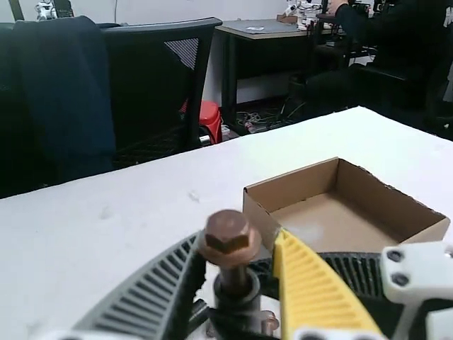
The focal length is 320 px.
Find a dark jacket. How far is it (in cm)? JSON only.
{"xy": [409, 35], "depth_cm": 126.9}
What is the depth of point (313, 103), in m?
1.743
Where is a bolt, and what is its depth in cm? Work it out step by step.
Location: (230, 242)
Edge pixels: (198, 244), (253, 257)
Size in pixels = √((253 − 198)² + (257 − 244)²) = 57 px
True size ≈ 1.9 cm
Depth = focal length × true size ÷ size in pixels = 320 × 1.9 ÷ 57 = 10.7 cm
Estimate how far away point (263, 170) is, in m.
0.475
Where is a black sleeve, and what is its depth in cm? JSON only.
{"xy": [397, 23], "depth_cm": 127.3}
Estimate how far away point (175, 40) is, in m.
0.555
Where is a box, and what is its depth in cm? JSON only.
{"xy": [330, 203], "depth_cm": 40.3}
